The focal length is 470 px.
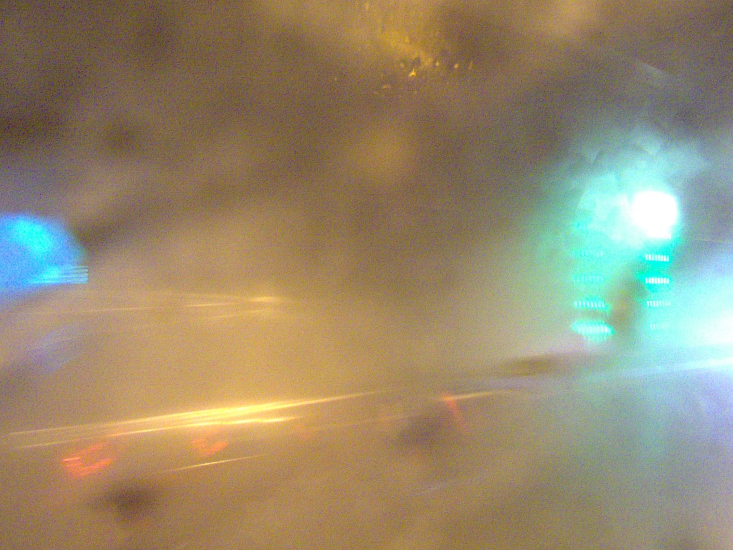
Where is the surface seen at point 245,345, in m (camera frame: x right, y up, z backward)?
(-0.68, -0.38, -2.71)

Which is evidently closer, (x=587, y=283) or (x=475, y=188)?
(x=475, y=188)

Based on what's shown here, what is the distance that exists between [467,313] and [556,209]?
9.57 ft

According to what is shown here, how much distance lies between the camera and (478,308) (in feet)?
26.8

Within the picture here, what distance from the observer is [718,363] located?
8.70 metres

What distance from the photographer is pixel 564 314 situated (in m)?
9.20

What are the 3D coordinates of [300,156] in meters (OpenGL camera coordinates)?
(-0.89, 1.55, -6.52)

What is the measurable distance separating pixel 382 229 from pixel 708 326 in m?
9.64

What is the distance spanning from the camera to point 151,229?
5.73 m

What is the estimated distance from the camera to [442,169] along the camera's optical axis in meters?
7.70

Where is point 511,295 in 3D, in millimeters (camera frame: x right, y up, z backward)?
(2633, -346, -8501)

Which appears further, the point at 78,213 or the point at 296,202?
the point at 296,202

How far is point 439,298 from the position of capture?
7.76 meters

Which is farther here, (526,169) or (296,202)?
(526,169)

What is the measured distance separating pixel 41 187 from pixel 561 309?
8.48 meters

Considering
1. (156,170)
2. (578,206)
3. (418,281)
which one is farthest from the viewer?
(578,206)

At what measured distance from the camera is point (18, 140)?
5.10 meters

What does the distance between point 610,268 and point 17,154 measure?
10.4 m

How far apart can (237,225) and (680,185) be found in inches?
401

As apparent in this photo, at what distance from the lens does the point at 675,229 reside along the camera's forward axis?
32.2 meters

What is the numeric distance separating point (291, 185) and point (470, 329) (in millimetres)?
3733

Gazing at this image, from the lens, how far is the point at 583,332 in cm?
951

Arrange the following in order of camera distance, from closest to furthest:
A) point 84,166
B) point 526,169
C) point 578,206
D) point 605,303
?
1. point 84,166
2. point 526,169
3. point 578,206
4. point 605,303
